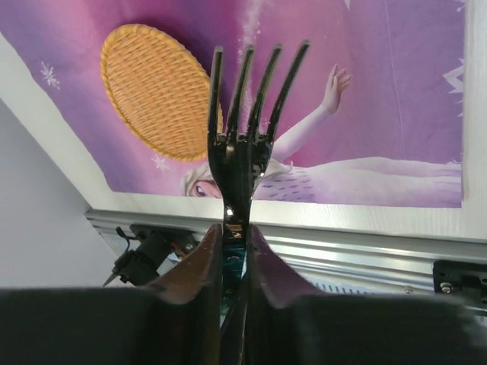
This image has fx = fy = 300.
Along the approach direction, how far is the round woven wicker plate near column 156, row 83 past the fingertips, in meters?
0.251 m
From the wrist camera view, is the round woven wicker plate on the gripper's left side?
yes
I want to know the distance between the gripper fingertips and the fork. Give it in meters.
0.040 m
